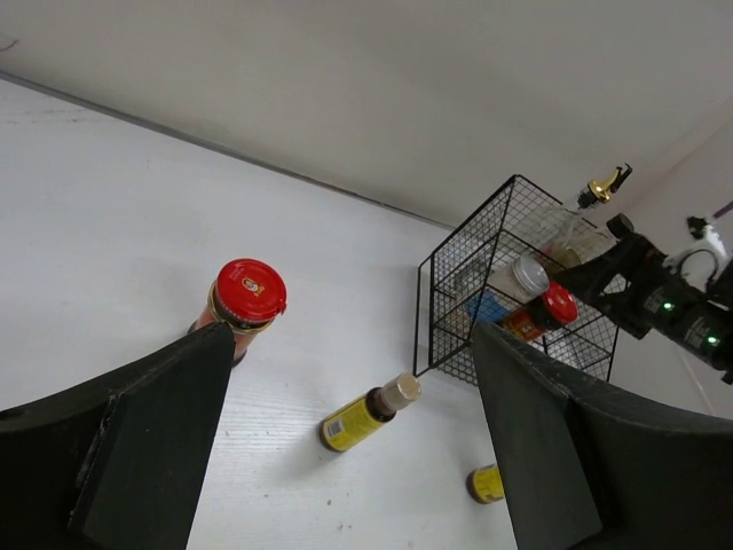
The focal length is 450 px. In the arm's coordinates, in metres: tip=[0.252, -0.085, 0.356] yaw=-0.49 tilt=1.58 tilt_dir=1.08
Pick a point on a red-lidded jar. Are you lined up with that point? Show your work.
Red-lidded jar: at (247, 295)
Going straight down, the gripper lands at: (156, 525)
Error right in the image ≈ 0.008 m
Error up in the image ≈ 0.162 m
Image right, in the arm's axes = (cos(yaw), sin(yaw)) = (cos(-0.49), sin(-0.49)) = (0.882, -0.471)
Image up, in the arm's axes = (-sin(yaw), cos(yaw)) = (0.471, 0.882)
Move = error right * image right + error up * image up = 0.008 * (0.882, -0.471) + 0.162 * (0.471, 0.882) = (0.083, 0.139) m
Target = tip + move = (0.252, -0.085) + (0.083, 0.139) = (0.335, 0.054) m
Length of the move = sqrt(0.083^2 + 0.139^2) = 0.162 m
Lined up (within 0.02 m)? 0.162 >= 0.02, so no
